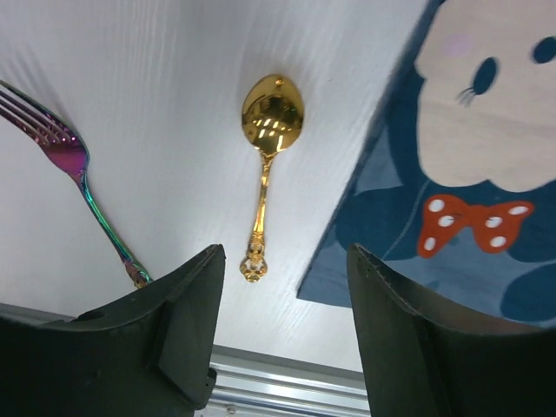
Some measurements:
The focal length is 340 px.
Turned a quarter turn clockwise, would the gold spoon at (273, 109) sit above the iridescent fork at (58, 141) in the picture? No.
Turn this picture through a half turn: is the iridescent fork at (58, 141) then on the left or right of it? Right.
